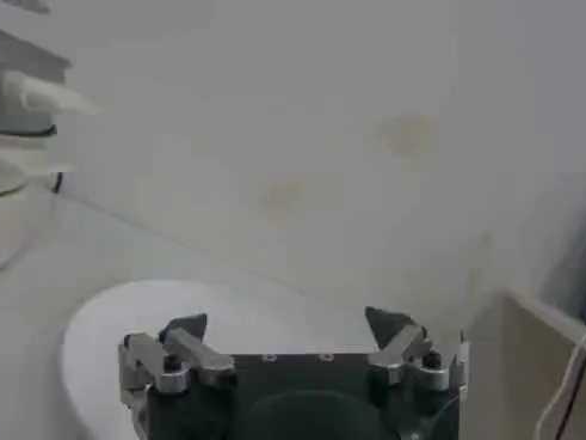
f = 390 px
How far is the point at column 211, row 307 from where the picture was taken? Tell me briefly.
About 18.1 inches from the camera.

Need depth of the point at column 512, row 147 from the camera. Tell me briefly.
Maybe 26.3 inches.

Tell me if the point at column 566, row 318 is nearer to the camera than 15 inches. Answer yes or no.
No.

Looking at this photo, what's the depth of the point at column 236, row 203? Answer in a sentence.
It's roughly 25.9 inches from the lens.

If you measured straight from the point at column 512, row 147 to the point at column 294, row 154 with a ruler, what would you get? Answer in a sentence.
My estimate is 14.4 inches.

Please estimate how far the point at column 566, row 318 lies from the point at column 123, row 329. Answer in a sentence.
My estimate is 25.3 inches.

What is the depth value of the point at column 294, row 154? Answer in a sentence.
The camera is 25.5 inches from the point at column 294, row 154.

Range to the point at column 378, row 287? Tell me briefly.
Somewhere near 27.4 inches.

